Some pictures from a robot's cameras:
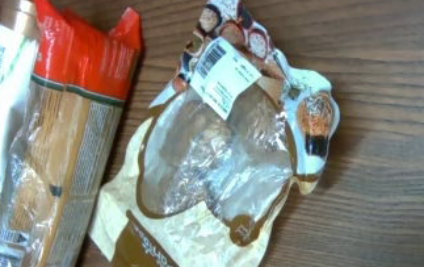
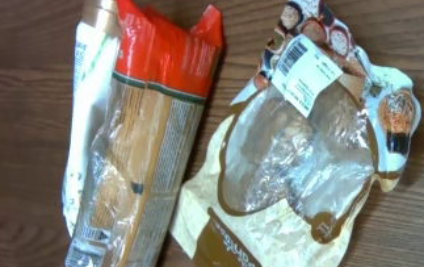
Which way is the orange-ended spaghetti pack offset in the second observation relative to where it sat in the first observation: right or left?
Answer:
Right.
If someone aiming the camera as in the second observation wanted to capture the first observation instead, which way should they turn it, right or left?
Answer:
Right.
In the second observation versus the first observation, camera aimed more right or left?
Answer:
Left.
